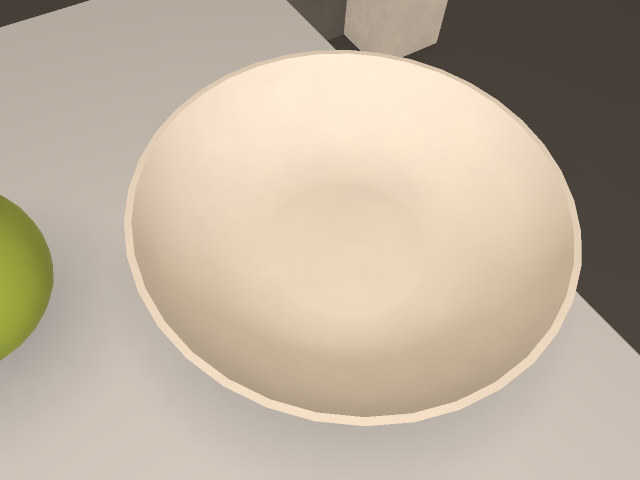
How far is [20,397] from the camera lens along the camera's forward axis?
0.731 ft

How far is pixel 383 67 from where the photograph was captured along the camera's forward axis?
0.934ft

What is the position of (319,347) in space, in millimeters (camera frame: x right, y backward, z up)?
(0, -233, -47)

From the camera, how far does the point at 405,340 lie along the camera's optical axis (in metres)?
0.236

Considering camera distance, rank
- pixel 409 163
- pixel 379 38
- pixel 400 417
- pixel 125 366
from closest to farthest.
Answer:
pixel 400 417
pixel 125 366
pixel 409 163
pixel 379 38

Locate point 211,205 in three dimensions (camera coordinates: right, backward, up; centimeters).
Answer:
(-5.4, -26.3, 1.7)

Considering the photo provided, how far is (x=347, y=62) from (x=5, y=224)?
18.2cm

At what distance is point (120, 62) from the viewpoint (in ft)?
1.107

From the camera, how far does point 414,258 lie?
0.263 metres

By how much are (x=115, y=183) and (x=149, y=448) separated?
0.465 feet

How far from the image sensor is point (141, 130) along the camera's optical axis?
30.7cm

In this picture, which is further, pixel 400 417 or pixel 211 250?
pixel 211 250

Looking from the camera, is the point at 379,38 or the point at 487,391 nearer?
the point at 487,391

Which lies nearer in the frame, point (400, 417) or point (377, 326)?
point (400, 417)

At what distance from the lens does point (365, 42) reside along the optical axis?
167.9 cm

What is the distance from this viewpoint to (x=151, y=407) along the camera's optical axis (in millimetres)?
223

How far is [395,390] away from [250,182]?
13.2 cm

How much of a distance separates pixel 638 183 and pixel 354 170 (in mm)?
1471

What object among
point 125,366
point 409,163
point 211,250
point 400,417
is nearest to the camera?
point 400,417

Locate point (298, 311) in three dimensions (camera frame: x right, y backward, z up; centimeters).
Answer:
(-1.0, -24.5, -3.3)

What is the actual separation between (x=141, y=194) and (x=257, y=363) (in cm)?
8.9

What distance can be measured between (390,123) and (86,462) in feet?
0.718

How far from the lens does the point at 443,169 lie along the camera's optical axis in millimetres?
284
